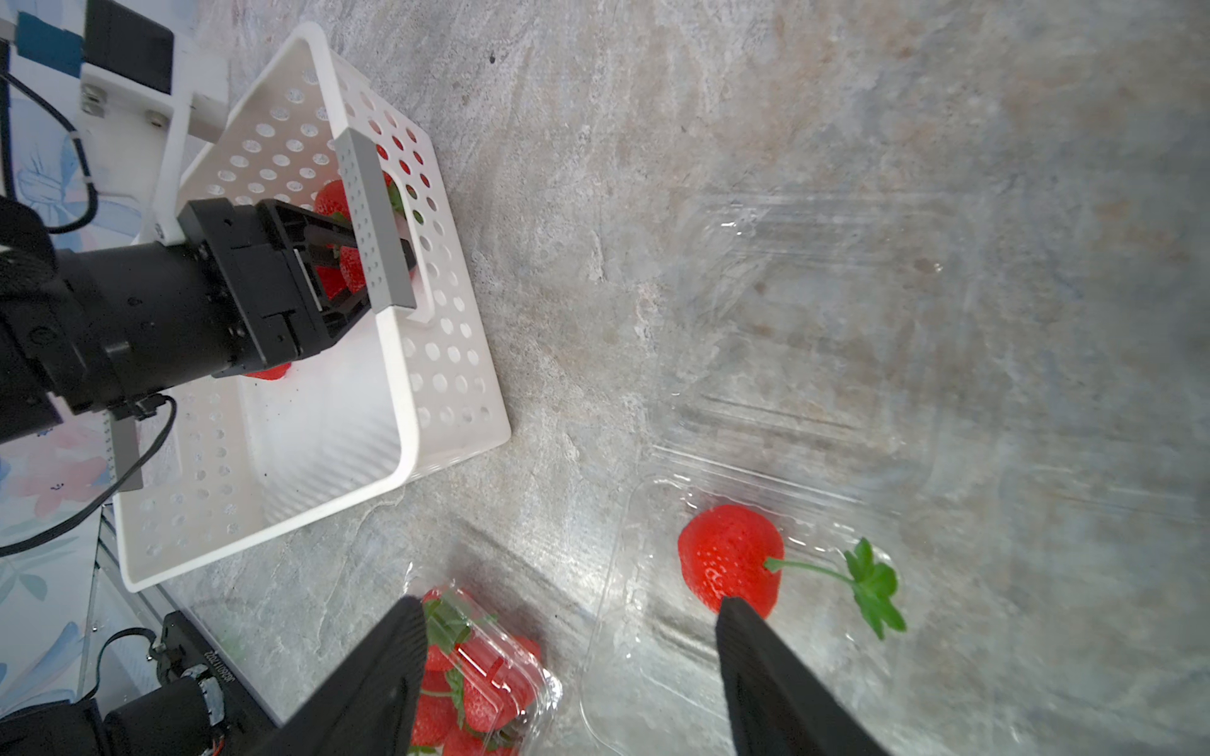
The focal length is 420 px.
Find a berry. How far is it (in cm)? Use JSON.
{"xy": [728, 539], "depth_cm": 16.6}
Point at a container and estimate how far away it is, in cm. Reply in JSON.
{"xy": [842, 413], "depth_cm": 17.2}
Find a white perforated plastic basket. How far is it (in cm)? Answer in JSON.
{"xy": [283, 450], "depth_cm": 34.3}
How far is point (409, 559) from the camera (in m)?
0.279
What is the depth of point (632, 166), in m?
0.214
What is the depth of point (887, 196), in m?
0.166
